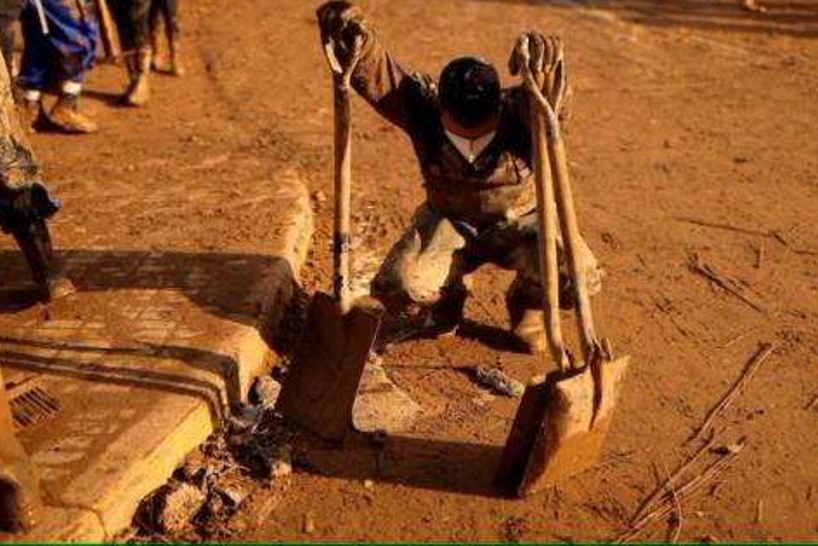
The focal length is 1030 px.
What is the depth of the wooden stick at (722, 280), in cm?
481.2
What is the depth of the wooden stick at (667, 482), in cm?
332.2
